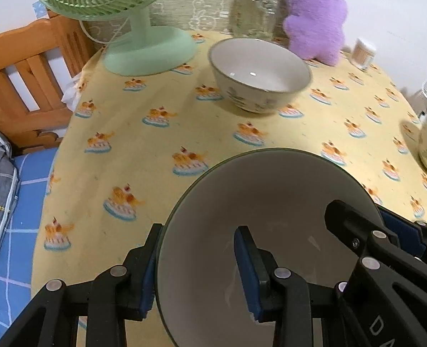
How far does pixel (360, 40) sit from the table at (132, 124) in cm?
53.9 cm.
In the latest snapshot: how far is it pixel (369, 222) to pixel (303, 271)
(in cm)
7.1 cm.
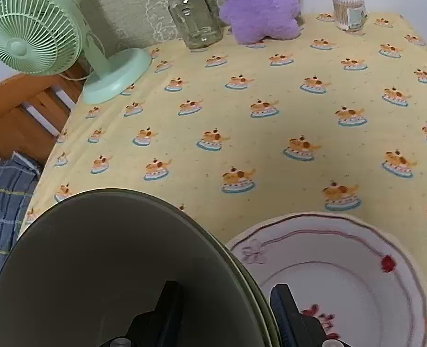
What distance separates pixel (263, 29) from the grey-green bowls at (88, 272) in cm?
48.3 cm.
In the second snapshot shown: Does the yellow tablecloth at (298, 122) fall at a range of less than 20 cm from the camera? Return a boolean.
False
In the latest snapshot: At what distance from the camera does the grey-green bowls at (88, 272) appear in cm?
11.8 cm.
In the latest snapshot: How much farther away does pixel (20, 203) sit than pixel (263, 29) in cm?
40.8 cm.
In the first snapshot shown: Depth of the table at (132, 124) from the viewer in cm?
26.2 cm.
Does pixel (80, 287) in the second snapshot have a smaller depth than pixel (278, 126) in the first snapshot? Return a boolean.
True
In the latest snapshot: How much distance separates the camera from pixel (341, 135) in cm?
32.2 cm.
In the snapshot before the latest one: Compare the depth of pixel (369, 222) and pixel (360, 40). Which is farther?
Pixel (360, 40).
